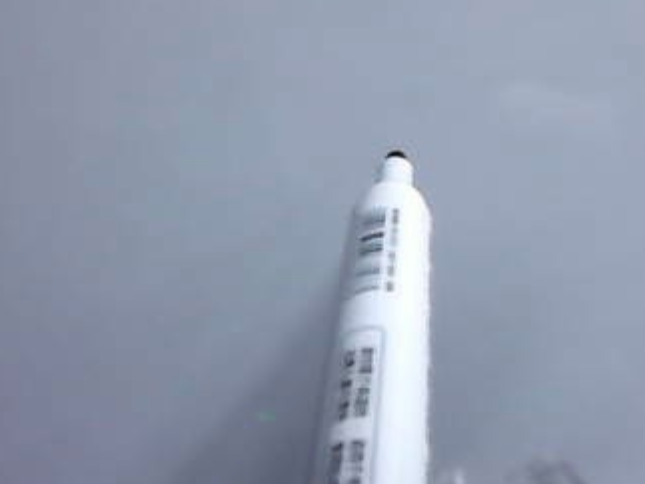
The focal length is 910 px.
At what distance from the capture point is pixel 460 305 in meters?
0.222

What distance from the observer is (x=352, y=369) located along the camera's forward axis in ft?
0.392

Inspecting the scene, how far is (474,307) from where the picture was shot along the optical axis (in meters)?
0.221

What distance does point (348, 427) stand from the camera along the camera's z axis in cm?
11.3

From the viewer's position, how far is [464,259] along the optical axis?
22.1cm
